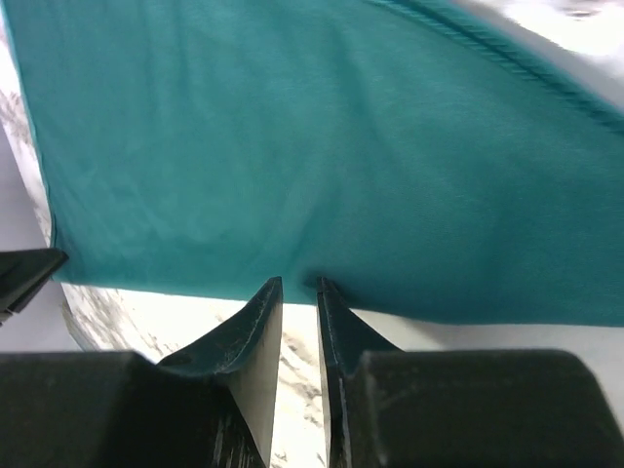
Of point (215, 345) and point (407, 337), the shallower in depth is point (215, 345).
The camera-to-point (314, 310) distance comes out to 176 mm.
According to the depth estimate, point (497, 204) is 103 mm from the camera.
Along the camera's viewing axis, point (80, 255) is 417 mm out.
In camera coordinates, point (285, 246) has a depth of 170 mm.
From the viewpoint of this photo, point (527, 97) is 90 mm away.
